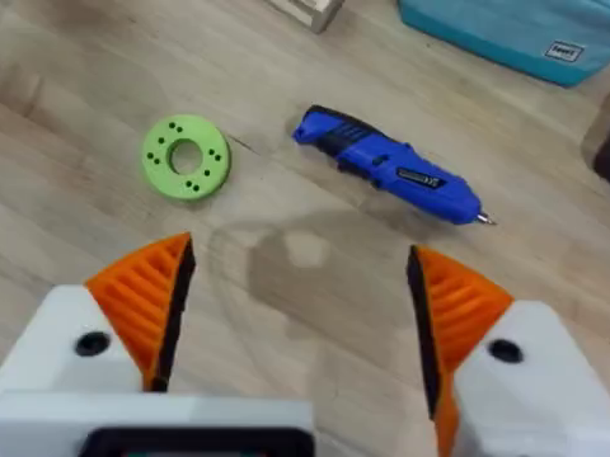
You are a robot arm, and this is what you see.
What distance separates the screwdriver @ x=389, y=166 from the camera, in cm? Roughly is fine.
about 46 centimeters
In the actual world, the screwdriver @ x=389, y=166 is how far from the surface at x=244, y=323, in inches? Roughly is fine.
about 9 inches
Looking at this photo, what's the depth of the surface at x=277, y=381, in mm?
about 500 millimeters
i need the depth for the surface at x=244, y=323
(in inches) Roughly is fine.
about 20 inches
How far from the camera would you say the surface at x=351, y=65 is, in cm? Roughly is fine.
about 50 centimeters
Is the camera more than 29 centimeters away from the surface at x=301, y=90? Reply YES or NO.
YES
